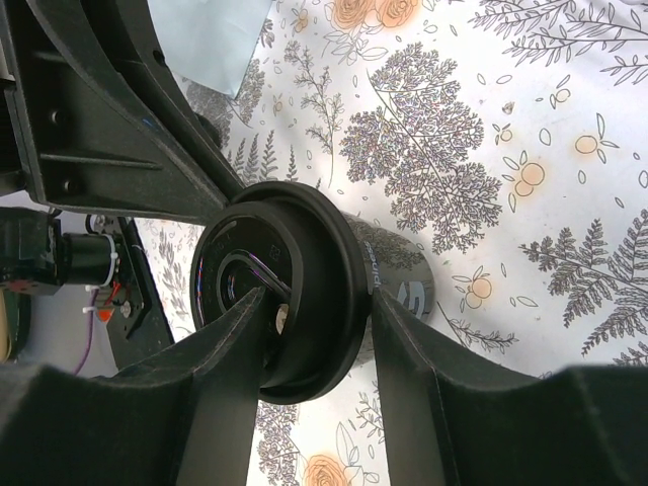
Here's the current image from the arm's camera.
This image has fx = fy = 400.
From the camera's viewpoint, the farther of pixel (540, 325) and pixel (372, 224) is pixel (372, 224).
Of pixel (551, 235) and the cup wall at (400, 285), the one with the larger depth is the cup wall at (400, 285).
The depth offset of pixel (518, 311) relative to pixel (391, 452) is 0.08 m.
The z-distance from the camera to pixel (186, 182) is 0.17 m.
The straight-line distance between the cup wall at (400, 285) and pixel (551, 235) is 0.08 m.
The camera sees pixel (303, 377) at a depth of 0.14 m.
Measured point to point, pixel (372, 224) and pixel (391, 452) are 0.16 m apart.
The distance separating pixel (303, 377) and pixel (518, 311) is roughly 0.11 m.
